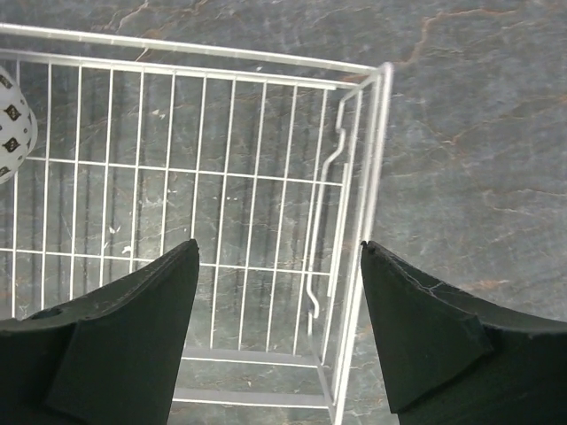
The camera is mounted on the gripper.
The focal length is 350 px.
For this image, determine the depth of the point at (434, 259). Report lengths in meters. 0.375m.
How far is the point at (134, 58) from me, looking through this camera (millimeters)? 335mm.
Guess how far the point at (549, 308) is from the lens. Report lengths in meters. 0.389m.
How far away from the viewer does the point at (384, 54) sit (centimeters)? 34.6cm.
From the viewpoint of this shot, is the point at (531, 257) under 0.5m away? Yes.
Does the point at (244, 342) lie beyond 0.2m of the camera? Yes.
